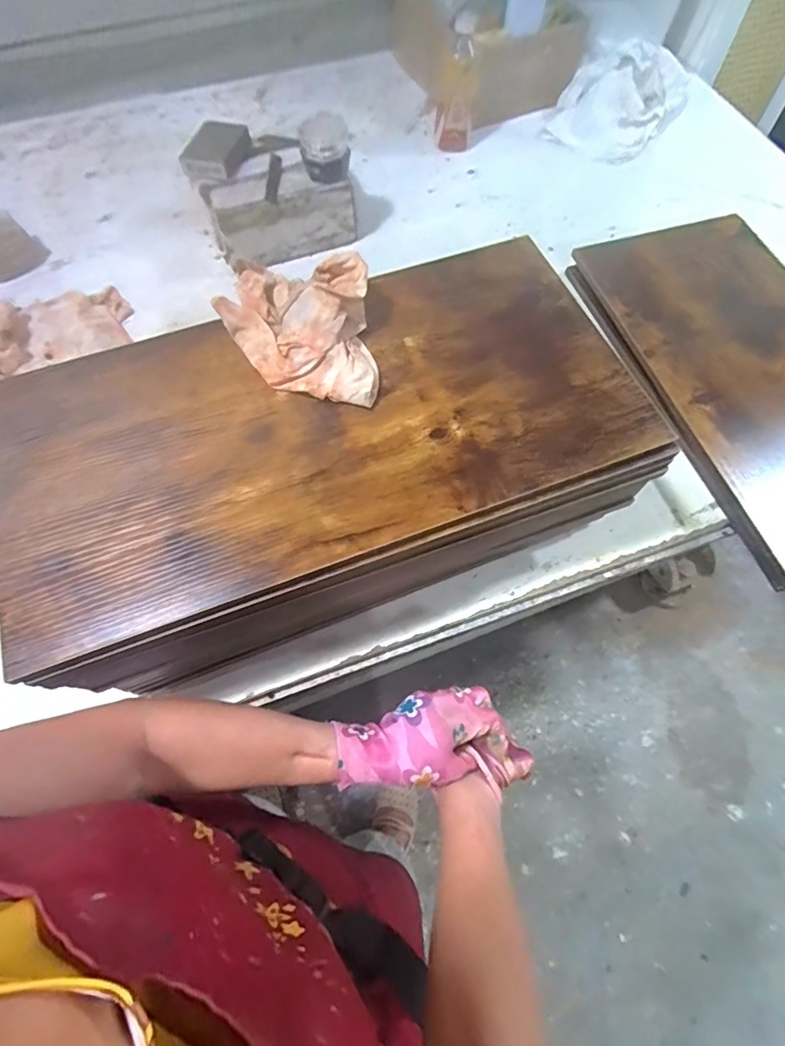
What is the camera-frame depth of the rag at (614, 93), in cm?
92.6
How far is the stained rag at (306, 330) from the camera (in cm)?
45.7
